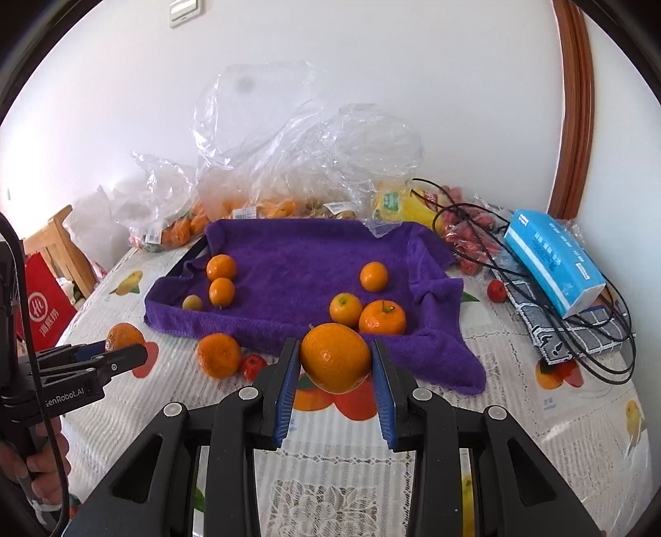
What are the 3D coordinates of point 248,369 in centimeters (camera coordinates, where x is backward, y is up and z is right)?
(-20.5, -7.7, -7.7)

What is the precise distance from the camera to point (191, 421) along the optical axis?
6.3cm

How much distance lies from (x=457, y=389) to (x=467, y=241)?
0.682ft

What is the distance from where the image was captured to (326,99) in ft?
1.216

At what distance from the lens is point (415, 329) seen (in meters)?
0.234

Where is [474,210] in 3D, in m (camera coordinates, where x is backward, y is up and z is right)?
(-0.348, 0.112, 0.219)

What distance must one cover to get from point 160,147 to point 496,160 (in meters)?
0.736

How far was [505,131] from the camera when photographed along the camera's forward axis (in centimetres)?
35.2

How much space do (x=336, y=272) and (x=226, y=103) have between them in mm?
273

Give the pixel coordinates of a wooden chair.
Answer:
(58, 248)

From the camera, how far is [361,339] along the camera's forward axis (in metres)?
0.112

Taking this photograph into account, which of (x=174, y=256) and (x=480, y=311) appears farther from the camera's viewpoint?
(x=174, y=256)

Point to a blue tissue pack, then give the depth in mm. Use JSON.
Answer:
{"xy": [554, 260], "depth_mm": 224}

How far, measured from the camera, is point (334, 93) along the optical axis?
36.3 cm

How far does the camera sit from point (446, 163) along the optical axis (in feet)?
1.381

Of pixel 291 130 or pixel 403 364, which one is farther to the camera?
pixel 291 130

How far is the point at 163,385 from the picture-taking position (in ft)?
0.671

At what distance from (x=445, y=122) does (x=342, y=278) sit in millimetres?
352

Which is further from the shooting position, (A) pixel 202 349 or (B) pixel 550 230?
(B) pixel 550 230
